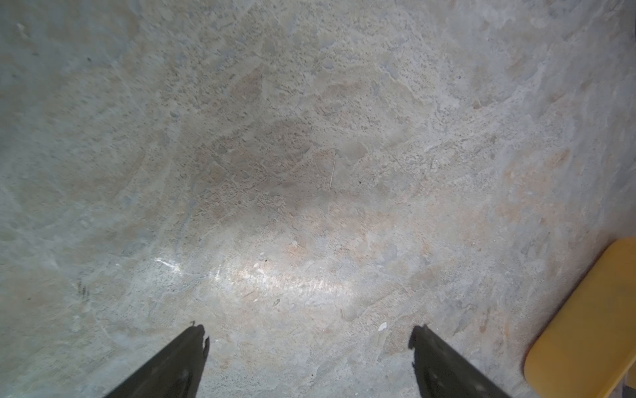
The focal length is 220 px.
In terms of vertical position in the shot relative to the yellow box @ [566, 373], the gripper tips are further up.
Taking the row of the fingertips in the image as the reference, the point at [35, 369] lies below it.
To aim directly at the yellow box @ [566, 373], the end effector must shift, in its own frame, down.
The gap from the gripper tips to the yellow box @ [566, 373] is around 13.4 inches.
